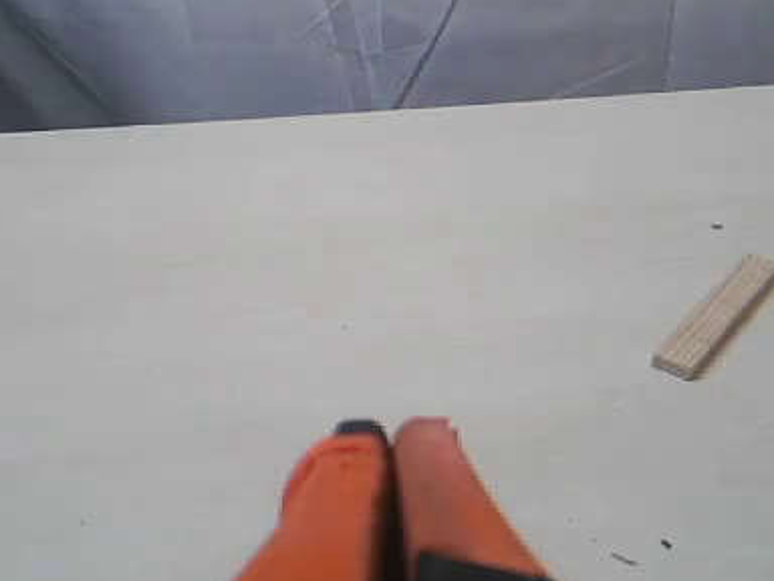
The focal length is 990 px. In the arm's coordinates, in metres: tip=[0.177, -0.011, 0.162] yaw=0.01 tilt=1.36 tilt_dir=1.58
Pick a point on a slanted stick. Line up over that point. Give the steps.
Slanted stick: at (720, 315)
Where the gripper would land: below the picture
Gap right in the picture ~ 0.162 m
Gap up in the picture ~ 0.297 m
Picture right, in the arm's axes = (cos(yaw), sin(yaw)) = (cos(0.01), sin(0.01)) = (1.000, 0.010)
Picture up, in the arm's axes = (-sin(yaw), cos(yaw)) = (-0.010, 1.000)
Move = gap right * picture right + gap up * picture up = 0.162 * (1.000, 0.010) + 0.297 * (-0.010, 1.000) = (0.159, 0.299) m
Goal = tip + move = (0.177, -0.011) + (0.159, 0.299) = (0.336, 0.288) m
Length of the move = sqrt(0.159**2 + 0.299**2) = 0.339 m
Lined up already (within 0.02 m)? 0.339 >= 0.02, so no
